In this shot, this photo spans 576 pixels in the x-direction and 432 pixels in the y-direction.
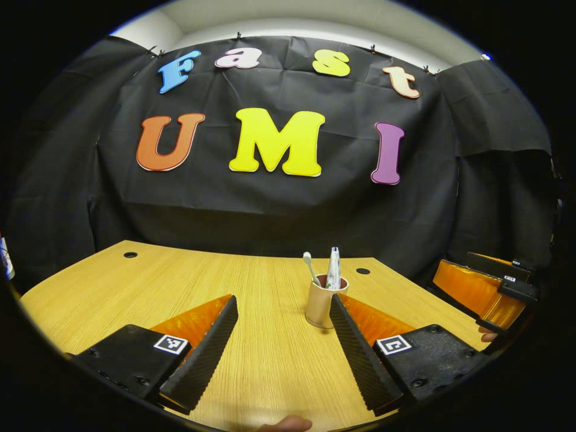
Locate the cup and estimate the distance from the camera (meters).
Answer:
(321, 306), 0.273 meters

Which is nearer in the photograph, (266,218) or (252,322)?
(252,322)

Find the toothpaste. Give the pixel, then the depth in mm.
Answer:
[333, 273], 285 mm

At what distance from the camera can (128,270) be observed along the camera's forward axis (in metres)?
0.337

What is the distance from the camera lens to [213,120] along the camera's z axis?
0.516m

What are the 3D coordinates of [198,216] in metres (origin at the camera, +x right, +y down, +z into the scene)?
(-0.277, 0.000, 0.547)

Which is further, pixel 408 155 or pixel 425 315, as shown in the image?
pixel 408 155

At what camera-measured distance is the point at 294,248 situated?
60.5cm

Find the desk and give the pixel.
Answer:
[110, 288]

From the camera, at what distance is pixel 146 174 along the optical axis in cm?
50.0

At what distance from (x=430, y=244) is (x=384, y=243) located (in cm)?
24.3

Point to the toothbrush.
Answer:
[308,262]

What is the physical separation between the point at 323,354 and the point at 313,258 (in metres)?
0.422

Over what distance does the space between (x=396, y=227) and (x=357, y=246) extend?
18.0 cm

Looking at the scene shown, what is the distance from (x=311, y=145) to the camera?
1.864 ft

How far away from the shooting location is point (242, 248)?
22.92 inches

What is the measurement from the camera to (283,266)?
539 millimetres

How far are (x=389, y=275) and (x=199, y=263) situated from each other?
55.7cm

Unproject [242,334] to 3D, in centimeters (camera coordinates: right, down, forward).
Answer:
(-7.0, 20.6, 23.6)

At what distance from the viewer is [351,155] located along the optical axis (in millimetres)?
585
